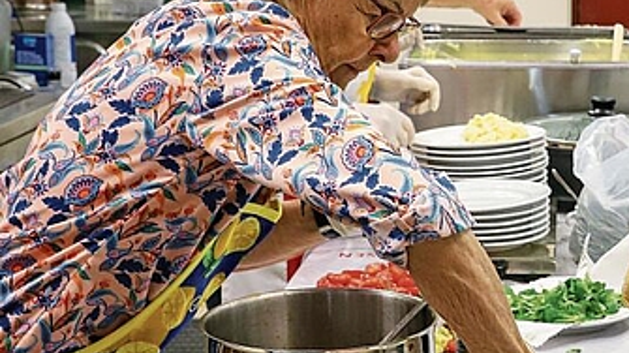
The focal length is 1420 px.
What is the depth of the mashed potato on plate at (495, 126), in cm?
304.1
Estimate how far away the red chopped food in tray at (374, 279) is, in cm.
233.0
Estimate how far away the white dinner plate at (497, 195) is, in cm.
274.6
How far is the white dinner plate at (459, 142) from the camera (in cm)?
303.1
